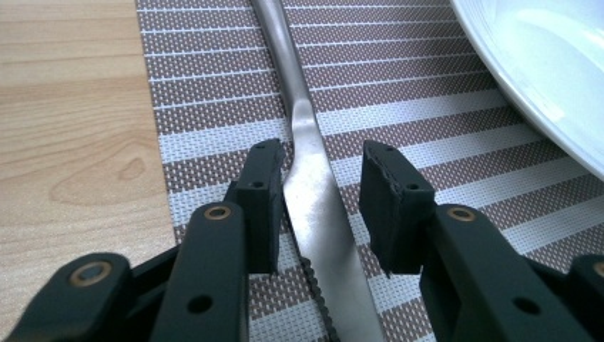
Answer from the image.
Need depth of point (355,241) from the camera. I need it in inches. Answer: 4.2 inches.
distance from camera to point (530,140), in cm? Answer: 15.4 centimeters.
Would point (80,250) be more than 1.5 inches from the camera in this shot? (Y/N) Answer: Y.
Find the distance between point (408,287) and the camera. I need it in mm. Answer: 108 millimeters.
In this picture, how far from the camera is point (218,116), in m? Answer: 0.119 meters.
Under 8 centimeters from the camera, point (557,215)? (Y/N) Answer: N.
